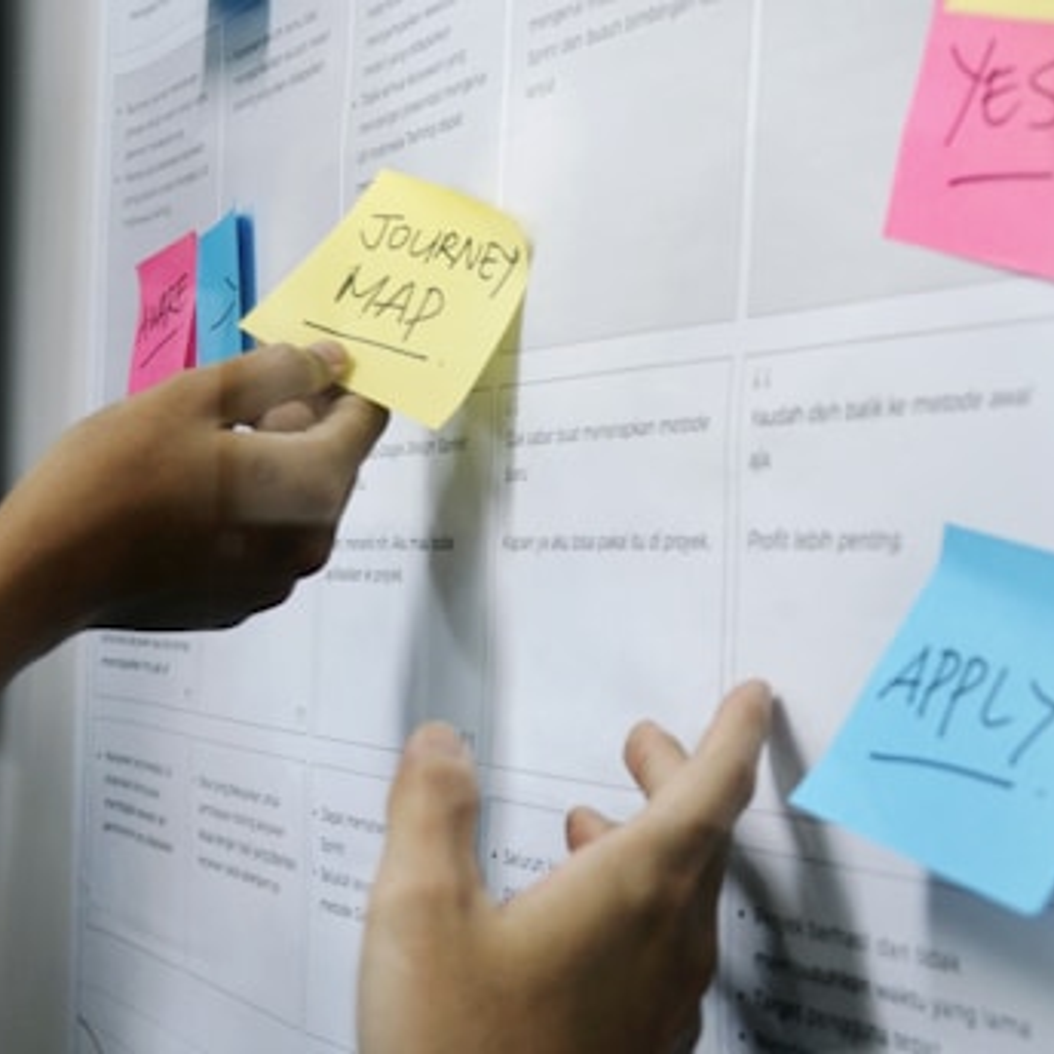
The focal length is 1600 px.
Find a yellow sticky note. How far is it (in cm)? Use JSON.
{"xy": [405, 292], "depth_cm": 53.3}
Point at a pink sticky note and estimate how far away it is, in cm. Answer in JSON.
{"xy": [163, 314], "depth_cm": 68.4}
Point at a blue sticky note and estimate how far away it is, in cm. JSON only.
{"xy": [1000, 715], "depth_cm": 37.7}
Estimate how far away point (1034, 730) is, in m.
0.37
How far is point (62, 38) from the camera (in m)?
0.80
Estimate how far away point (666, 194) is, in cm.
46.5
